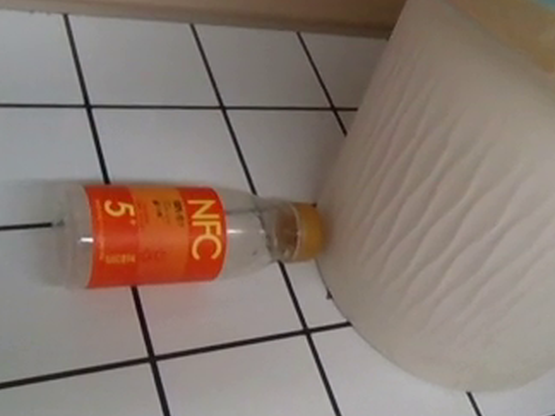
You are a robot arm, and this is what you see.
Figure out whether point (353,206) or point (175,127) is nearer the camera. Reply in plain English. Looks like point (353,206).
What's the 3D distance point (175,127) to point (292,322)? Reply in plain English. Looks like 0.175 m.
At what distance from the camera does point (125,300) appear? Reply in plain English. I'd say 0.416 m.
